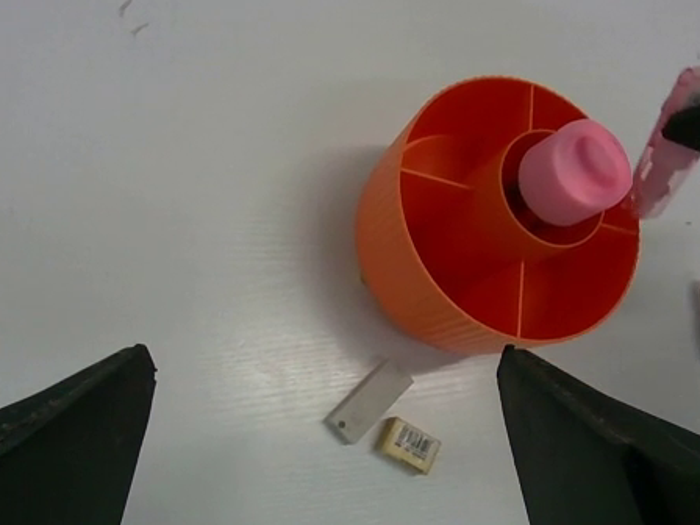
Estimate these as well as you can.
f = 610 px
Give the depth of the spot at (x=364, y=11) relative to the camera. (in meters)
0.439 m
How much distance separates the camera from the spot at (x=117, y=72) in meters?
0.371 m
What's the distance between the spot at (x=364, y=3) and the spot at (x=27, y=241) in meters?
0.276 m
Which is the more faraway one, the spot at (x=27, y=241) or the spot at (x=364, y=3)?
the spot at (x=364, y=3)
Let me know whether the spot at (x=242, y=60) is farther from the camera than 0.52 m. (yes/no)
no
